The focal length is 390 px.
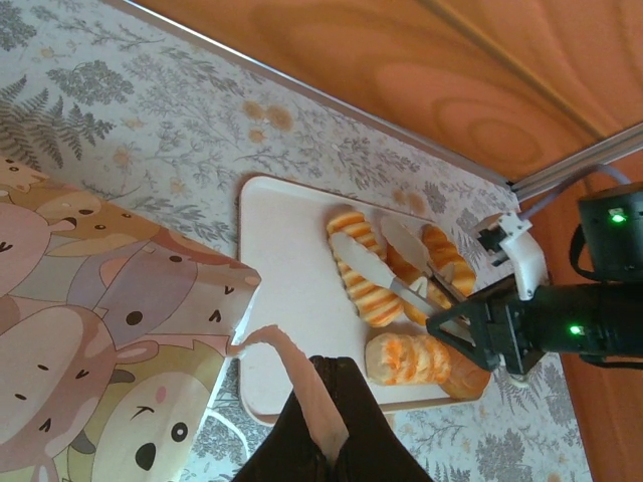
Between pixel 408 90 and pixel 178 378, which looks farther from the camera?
pixel 408 90

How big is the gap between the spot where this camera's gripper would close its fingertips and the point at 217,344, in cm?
6.4

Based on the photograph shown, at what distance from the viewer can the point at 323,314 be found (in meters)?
0.453

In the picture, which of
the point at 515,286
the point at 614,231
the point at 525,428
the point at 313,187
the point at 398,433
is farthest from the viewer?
the point at 525,428

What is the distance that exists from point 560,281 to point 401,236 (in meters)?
0.503

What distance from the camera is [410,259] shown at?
0.483 meters

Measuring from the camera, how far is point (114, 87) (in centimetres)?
40.4

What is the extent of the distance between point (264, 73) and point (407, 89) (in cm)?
24.0

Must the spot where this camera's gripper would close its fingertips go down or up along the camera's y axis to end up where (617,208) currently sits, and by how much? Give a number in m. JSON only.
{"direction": "up", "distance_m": 0.054}

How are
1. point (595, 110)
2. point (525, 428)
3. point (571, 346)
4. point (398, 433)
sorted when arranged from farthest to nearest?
point (595, 110) → point (525, 428) → point (398, 433) → point (571, 346)

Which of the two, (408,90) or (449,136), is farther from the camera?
(449,136)

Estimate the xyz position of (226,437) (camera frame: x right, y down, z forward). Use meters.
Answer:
(-0.086, 0.177, 0.349)

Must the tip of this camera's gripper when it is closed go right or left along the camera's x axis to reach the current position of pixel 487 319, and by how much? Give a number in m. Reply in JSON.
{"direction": "right", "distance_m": 0.139}

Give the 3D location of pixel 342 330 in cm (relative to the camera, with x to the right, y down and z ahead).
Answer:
(2.3, 10.7, 46.1)

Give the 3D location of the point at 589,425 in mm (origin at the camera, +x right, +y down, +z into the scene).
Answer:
(487, 338, 708)

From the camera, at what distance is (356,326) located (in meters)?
0.476

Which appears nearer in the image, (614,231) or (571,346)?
(614,231)

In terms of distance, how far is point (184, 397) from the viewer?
13.2 centimetres

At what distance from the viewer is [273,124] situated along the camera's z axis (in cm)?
51.8

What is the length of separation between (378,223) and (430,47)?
0.886ft

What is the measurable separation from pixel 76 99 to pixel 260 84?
0.230m

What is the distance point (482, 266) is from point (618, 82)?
0.375 m

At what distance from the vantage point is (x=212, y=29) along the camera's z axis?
1.693ft

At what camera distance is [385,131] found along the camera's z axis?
671 millimetres

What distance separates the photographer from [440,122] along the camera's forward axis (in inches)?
28.38

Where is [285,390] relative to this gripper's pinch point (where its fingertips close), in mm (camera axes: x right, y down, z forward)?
(-38, 118, 298)

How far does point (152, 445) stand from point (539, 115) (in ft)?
2.639
